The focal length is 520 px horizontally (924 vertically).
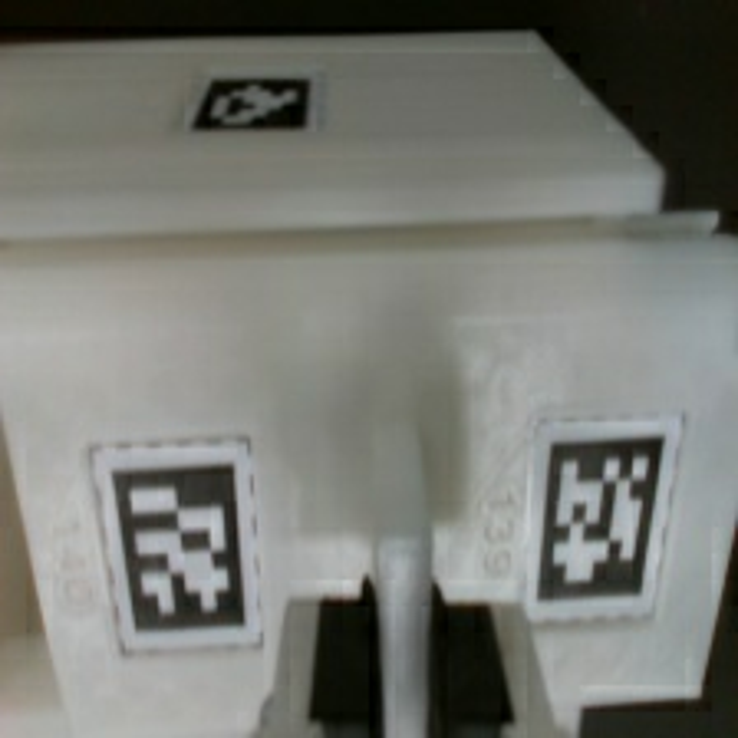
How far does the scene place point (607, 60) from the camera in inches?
5.13

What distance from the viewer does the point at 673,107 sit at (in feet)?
0.441

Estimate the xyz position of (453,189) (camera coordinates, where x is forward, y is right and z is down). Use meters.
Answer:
(0.079, 0.012, -0.015)

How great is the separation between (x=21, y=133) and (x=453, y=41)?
8.7 cm

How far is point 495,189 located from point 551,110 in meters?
0.023

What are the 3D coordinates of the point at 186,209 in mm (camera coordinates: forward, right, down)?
(79, -28, -13)

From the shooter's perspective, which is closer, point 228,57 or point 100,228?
point 100,228

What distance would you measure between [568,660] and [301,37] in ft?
0.351

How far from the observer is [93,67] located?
109 millimetres

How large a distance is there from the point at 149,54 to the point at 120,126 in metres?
0.030

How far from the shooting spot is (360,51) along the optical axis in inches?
4.58

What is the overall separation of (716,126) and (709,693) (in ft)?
0.422

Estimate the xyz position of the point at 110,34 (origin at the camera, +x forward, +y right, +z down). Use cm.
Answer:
(12.1, -6.1, -4.3)

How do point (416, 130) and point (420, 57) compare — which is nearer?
point (416, 130)

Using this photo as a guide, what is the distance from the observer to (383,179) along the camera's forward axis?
0.079 metres

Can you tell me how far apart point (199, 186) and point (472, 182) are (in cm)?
4.1

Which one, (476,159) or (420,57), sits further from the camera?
(420,57)

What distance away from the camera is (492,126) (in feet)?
0.293

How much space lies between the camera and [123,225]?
0.080 meters

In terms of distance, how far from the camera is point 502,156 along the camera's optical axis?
0.271 ft

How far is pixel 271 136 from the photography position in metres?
0.088
